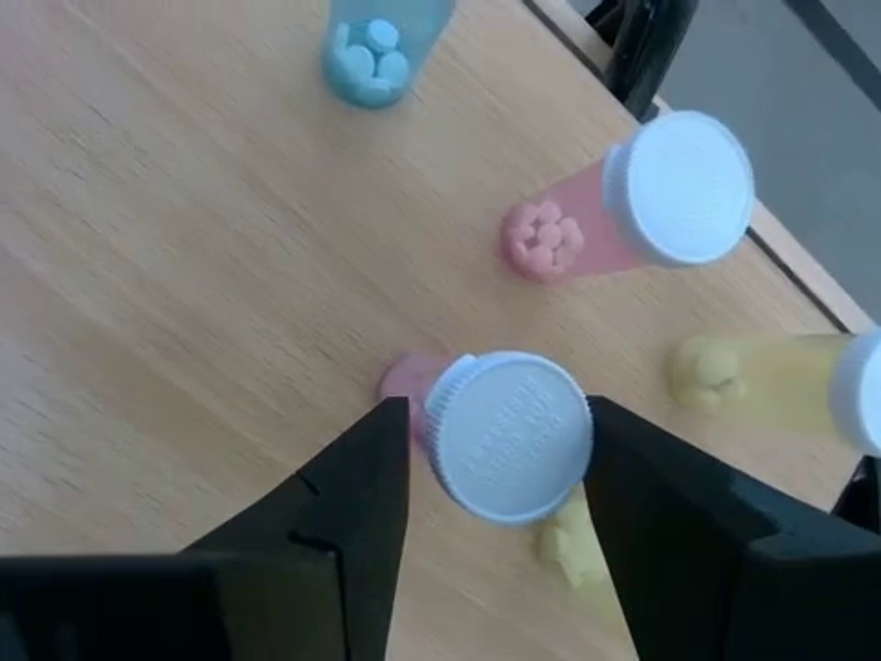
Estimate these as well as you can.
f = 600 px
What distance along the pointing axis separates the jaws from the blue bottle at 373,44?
The blue bottle at 373,44 is 5.8 cm ahead.
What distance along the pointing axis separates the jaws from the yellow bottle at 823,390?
The yellow bottle at 823,390 is 1.2 cm ahead.
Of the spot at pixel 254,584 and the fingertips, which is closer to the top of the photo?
The fingertips are nearer the top of the photo than the spot at pixel 254,584.
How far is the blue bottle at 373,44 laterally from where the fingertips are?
2.9 cm to the left, approximately.
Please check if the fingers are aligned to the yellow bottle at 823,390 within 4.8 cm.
No.
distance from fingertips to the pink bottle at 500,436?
I'd put it at 2.0 cm.
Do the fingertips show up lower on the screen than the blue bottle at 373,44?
Yes.
